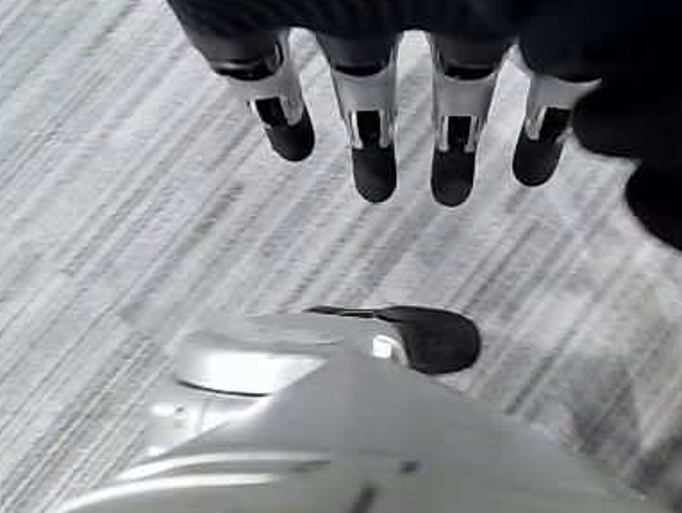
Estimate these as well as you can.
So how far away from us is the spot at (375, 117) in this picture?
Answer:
About 169 millimeters
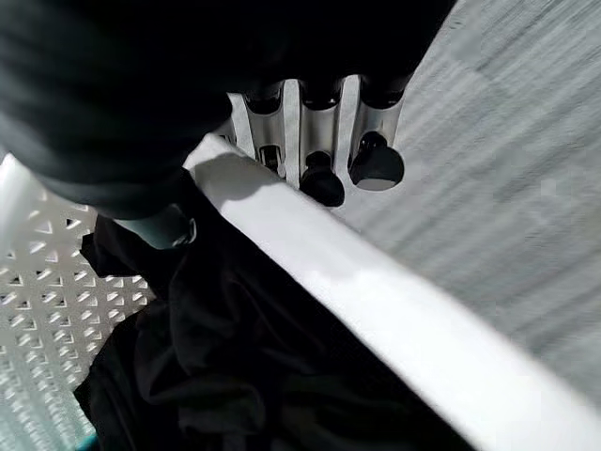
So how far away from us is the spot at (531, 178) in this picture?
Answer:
About 598 millimeters
